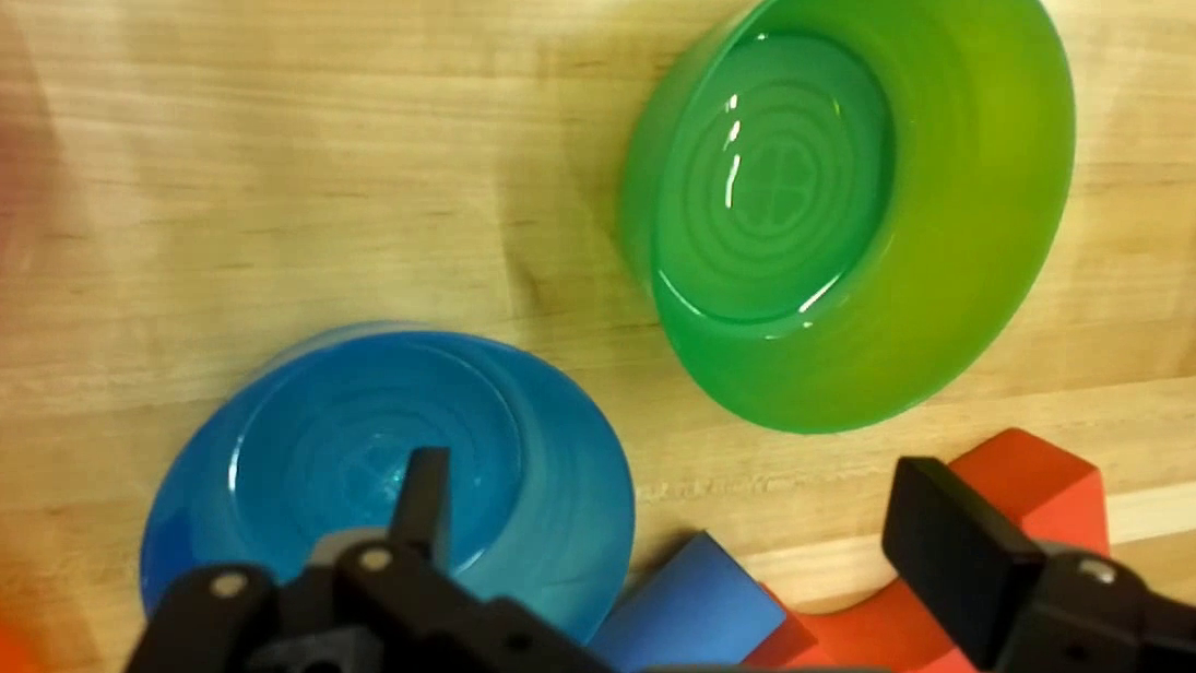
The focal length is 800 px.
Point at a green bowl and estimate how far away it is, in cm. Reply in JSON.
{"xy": [852, 154], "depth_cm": 23.8}
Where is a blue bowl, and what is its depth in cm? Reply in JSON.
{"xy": [284, 476], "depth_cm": 22.2}
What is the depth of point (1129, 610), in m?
0.104
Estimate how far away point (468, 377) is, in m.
0.225
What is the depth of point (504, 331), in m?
0.232
